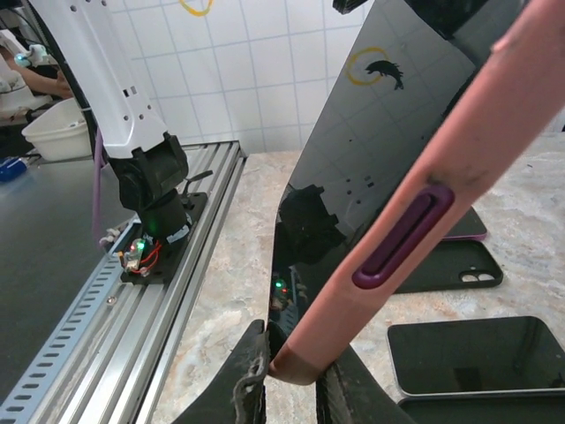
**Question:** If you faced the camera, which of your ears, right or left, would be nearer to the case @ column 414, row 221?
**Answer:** left

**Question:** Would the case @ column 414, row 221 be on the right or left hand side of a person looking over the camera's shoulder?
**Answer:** right

